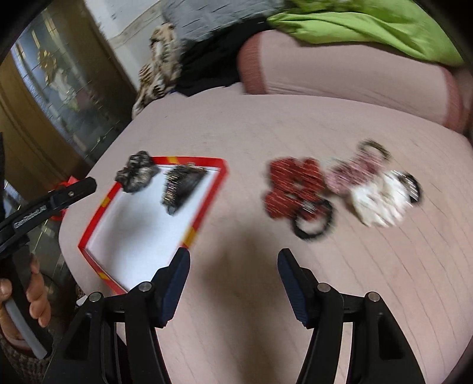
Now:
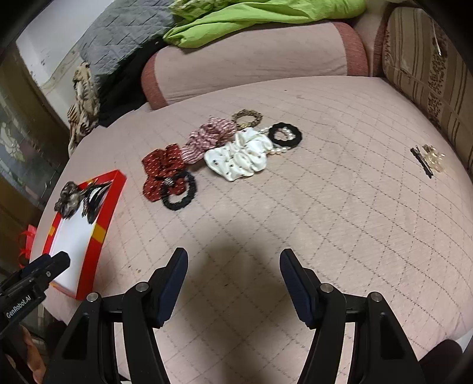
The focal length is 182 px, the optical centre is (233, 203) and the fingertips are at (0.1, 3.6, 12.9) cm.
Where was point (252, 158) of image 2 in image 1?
[394, 211]
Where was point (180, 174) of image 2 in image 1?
[321, 201]
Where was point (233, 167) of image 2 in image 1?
[375, 214]
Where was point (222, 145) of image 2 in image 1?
[366, 183]
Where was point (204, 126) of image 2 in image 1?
[364, 161]
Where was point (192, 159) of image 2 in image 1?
[338, 189]
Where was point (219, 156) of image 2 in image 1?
[367, 197]
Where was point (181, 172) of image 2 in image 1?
[319, 197]
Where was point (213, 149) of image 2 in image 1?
[361, 187]
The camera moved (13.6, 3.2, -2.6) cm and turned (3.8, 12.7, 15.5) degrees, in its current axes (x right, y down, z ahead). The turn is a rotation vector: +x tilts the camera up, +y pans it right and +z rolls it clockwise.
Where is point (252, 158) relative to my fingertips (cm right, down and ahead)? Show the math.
In image 1: (394, 211)
Lens distortion: too large to triangulate
Depth by eye ≈ 23.1 cm
Right of the camera ≈ 2.5 cm
Down from the camera ≈ -6.0 cm
Offset = (right, down, depth) − fingertips = (2.5, -6.0, 23.1) − (0.1, 3.6, 12.9) = (2.4, -9.6, 10.2) cm
If I closed now, would that point be between the fingertips? no
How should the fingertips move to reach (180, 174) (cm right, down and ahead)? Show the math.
In image 1: (321, 201)
Lens distortion: too large to triangulate
Depth by eye ≈ 24.9 cm
Right of the camera ≈ -7.5 cm
Down from the camera ≈ -4.1 cm
Offset = (right, down, depth) − fingertips = (-7.5, -4.1, 24.9) − (0.1, 3.6, 12.9) = (-7.6, -7.7, 12.0) cm
If I closed now, would that point be between the fingertips? no
